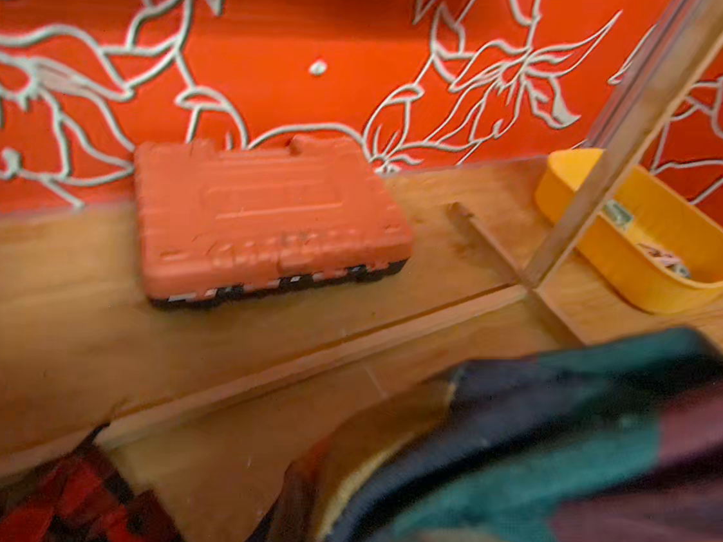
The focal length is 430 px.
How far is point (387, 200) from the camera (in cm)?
48.0
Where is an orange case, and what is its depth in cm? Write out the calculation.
Position in the image: (264, 219)
Edge pixels: (138, 225), (397, 206)
Size in the image = √((397 − 138)² + (225 − 206)²) = 260 px
Actual size ≈ 26.3 cm
Depth = focal length × actual size ÷ size in the image = 430 × 26.3 ÷ 260 = 43.5 cm
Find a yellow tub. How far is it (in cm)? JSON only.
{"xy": [668, 224], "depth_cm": 59.6}
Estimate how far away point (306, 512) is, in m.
0.083
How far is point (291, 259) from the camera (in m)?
0.401
